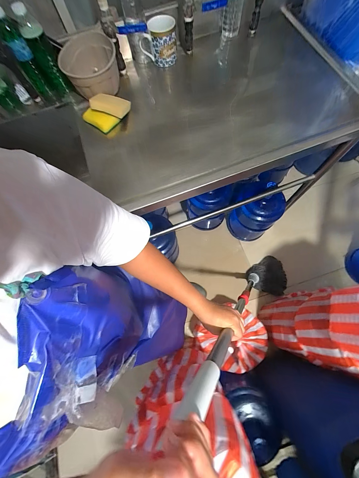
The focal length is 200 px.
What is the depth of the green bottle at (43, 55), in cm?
62.7
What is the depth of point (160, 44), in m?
0.64
